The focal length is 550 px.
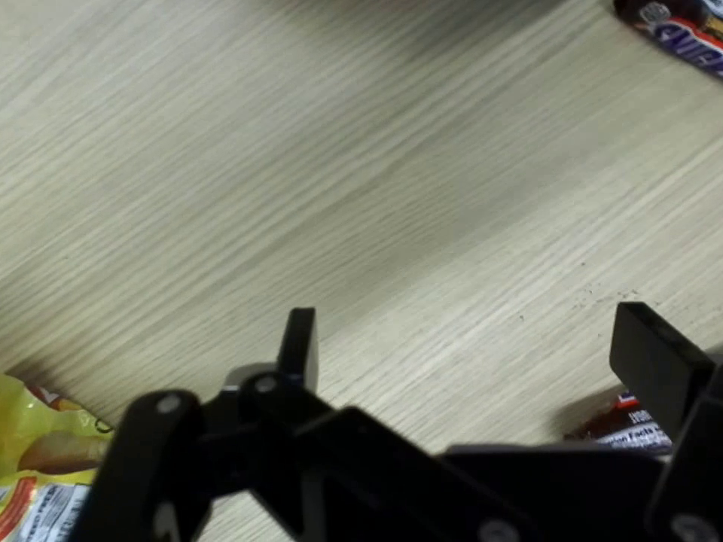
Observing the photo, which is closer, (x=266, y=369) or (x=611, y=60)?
(x=266, y=369)

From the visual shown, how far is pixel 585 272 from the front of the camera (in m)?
0.291

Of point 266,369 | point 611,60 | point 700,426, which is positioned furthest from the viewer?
point 611,60

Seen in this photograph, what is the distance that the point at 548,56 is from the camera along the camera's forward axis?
28.0 centimetres

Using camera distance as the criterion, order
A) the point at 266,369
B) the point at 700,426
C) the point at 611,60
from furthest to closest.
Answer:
the point at 611,60
the point at 266,369
the point at 700,426

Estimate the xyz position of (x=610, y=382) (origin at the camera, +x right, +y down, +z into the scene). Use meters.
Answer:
(0.134, 0.060, 0.297)

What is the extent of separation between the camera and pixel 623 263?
0.953ft

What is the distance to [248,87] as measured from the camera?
28.2cm

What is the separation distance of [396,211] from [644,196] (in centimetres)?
13.0

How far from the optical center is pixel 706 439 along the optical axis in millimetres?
87

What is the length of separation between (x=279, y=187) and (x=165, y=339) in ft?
0.334

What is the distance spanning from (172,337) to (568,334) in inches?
8.33

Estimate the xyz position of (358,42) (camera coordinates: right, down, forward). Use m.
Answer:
(-0.002, -0.117, 0.279)

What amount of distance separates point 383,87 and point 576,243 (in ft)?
0.425

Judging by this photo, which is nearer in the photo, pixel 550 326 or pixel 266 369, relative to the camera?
pixel 266 369

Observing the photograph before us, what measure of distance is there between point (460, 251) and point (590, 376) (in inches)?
3.86

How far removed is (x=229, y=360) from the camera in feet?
0.971

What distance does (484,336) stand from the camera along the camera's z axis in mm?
295

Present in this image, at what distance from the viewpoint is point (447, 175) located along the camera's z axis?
0.286m

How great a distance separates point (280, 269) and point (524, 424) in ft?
0.514

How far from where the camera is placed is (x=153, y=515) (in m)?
0.080

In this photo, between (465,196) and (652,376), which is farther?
(465,196)

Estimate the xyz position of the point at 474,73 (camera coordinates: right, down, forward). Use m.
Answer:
(0.058, -0.102, 0.281)
